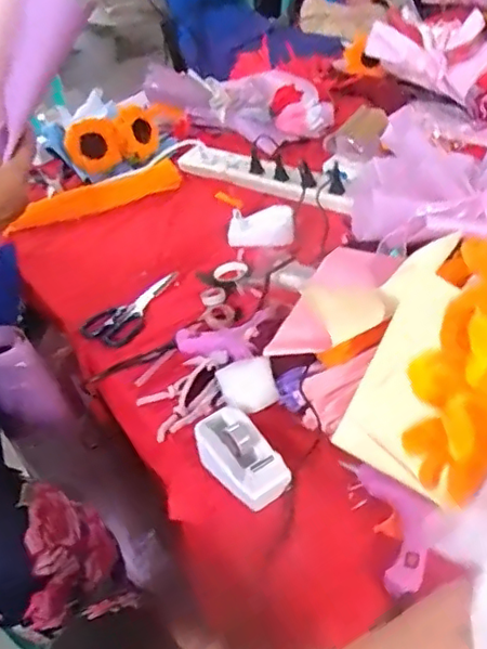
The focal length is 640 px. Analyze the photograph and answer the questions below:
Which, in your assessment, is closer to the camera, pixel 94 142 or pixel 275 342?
pixel 275 342

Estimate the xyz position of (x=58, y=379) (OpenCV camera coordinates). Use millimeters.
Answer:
(-237, 71, 834)

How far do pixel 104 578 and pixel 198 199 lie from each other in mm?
658

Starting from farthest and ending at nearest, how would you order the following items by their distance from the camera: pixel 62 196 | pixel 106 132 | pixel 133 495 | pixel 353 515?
1. pixel 106 132
2. pixel 62 196
3. pixel 133 495
4. pixel 353 515

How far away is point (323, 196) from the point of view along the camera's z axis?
1.019m

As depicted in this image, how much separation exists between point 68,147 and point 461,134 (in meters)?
0.720

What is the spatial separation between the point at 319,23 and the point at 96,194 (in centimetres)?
129.7

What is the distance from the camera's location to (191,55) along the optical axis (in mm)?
1852

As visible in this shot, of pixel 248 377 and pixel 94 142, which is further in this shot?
pixel 94 142

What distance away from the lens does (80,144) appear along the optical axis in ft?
3.971

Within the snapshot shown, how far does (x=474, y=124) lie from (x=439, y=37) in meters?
0.260

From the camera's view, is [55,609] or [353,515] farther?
[55,609]

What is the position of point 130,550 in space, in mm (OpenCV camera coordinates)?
(-176, 353, 993)

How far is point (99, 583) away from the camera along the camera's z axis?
68.8 cm

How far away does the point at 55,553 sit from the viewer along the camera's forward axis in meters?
0.643

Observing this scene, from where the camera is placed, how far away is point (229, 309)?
84.2cm

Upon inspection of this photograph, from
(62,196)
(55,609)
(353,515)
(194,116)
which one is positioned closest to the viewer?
(353,515)

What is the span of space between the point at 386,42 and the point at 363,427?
3.638ft

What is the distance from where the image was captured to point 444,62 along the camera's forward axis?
4.338 ft

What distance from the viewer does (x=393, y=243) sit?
2.770 ft

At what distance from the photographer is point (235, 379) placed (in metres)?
0.698

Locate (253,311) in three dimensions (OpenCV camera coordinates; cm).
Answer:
(1.4, -1.7, 86.2)

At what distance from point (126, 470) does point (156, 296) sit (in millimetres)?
248
